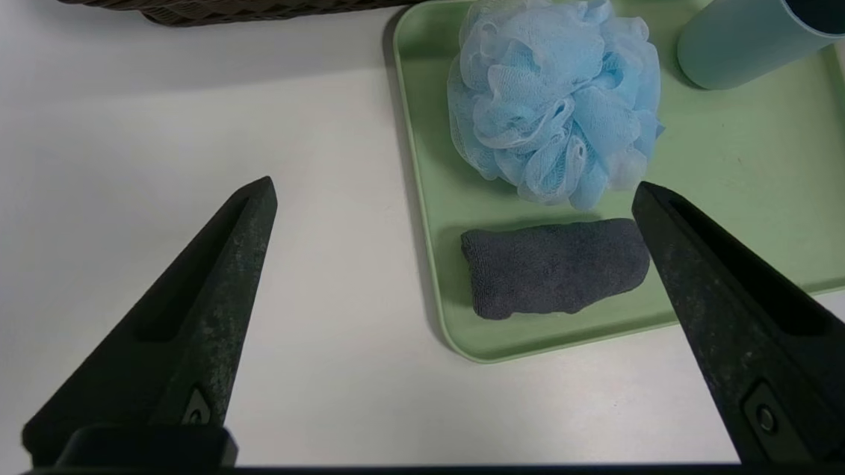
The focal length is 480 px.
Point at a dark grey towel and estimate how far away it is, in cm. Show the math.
Position in the image: (548, 268)
Opposite edges: (553, 225), (560, 311)
Span in pixels = √((560 - 553)² + (311 - 225)²) = 86 px
Real span ≈ 5.7 cm
Distance = focal length × real span / span in pixels = 480 × 5.7 / 86 = 31.8 cm
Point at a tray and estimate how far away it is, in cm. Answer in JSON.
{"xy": [761, 154], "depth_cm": 39.6}
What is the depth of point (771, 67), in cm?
34.0
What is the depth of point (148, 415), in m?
0.063
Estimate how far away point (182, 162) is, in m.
0.333
